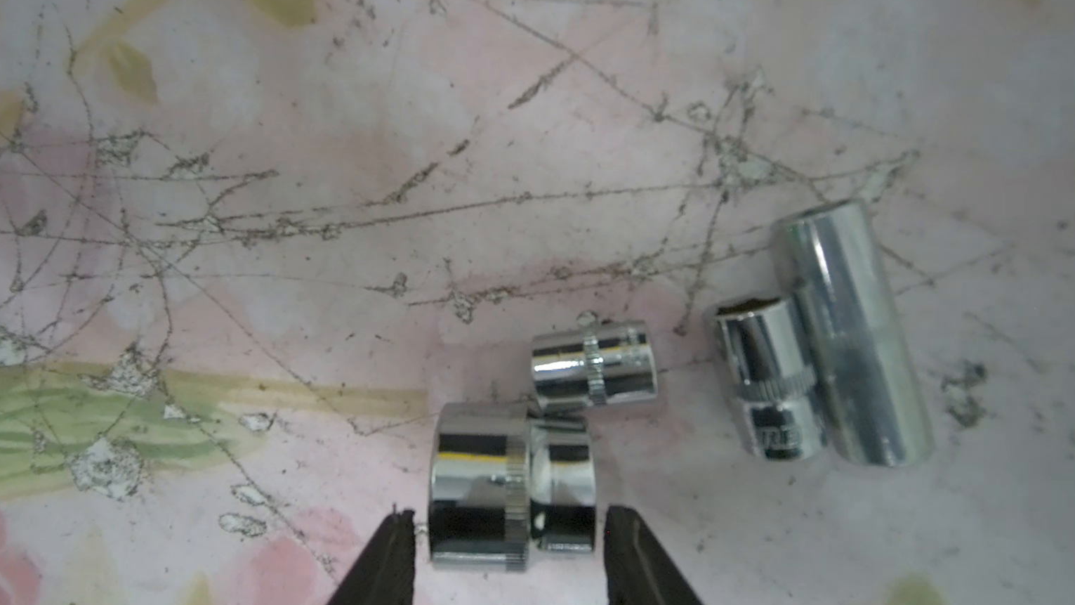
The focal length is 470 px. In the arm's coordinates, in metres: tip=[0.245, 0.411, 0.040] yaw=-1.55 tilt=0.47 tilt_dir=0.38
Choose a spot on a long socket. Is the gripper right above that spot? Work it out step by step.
Long socket: pixel (851, 329)
Going straight down, the gripper lands at: (507, 536)
Error right in the image: about 0.066 m
Error up in the image: about 0.040 m
Image right, in the arm's axes = (cos(yaw), sin(yaw)) = (cos(-1.55), sin(-1.55)) = (0.021, -1.000)
Image up, in the arm's axes = (-sin(yaw), cos(yaw)) = (1.000, 0.021)
Move = error right * image right + error up * image up = 0.066 * (0.021, -1.000) + 0.040 * (1.000, 0.021) = (0.041, -0.065) m
Target = tip + move = (0.245, 0.411) + (0.041, -0.065) = (0.286, 0.346) m
Distance to move = sqrt(0.041^2 + (-0.065)^2) = 0.077 m
Lined up (within 0.02 m)? 0.077 >= 0.02, so no
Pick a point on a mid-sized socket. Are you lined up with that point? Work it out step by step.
Mid-sized socket: pixel (771, 380)
Going straight down, the gripper lands at: (507, 536)
Error right in the image: about 0.051 m
Error up in the image: about 0.030 m
Image right, in the arm's axes = (cos(yaw), sin(yaw)) = (cos(-1.55), sin(-1.55)) = (0.021, -1.000)
Image up, in the arm's axes = (-sin(yaw), cos(yaw)) = (1.000, 0.021)
Move = error right * image right + error up * image up = 0.051 * (0.021, -1.000) + 0.030 * (1.000, 0.021) = (0.031, -0.050) m
Target = tip + move = (0.245, 0.411) + (0.031, -0.050) = (0.276, 0.361) m
Distance to move = sqrt(0.031^2 + (-0.050)^2) = 0.059 m
Lined up (within 0.02 m)? 0.059 >= 0.02, so no
